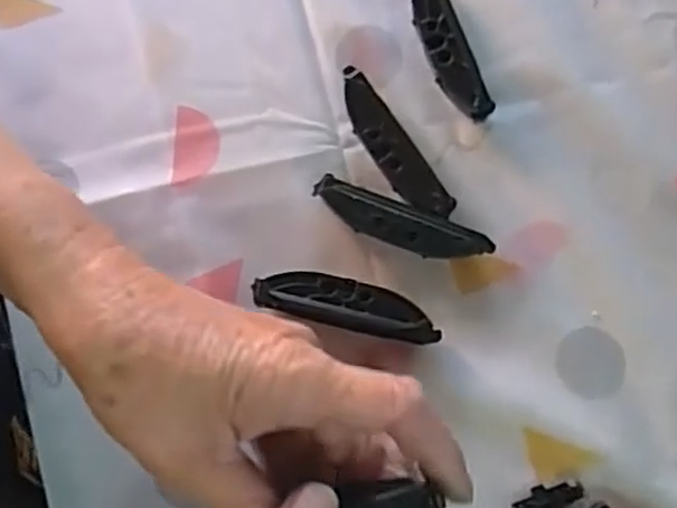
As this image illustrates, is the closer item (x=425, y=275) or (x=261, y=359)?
(x=261, y=359)

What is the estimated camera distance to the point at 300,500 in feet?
0.853

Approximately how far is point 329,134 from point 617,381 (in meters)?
0.171

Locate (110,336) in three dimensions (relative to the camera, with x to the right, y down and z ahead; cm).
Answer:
(-7.4, 2.7, 25.5)

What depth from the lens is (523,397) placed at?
339 mm

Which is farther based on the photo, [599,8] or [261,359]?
[599,8]

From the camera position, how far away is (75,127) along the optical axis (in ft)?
1.194

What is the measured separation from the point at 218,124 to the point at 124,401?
6.02 inches

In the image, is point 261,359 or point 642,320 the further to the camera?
point 642,320

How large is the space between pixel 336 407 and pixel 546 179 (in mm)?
162

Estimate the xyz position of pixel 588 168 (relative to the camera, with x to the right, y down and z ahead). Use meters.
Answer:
(0.116, -0.040, 0.352)

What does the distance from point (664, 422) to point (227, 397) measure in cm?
19.6

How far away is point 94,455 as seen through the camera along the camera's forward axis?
1.131 ft

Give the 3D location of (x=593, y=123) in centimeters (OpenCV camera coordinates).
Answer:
(12.0, -6.1, 35.6)

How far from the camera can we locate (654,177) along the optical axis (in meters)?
0.351

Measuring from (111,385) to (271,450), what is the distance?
0.071m

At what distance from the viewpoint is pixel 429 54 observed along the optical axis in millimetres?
354

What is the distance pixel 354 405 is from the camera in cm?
25.6

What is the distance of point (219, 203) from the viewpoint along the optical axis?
0.354 metres

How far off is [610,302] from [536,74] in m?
0.111

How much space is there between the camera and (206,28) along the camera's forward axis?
36.5 centimetres
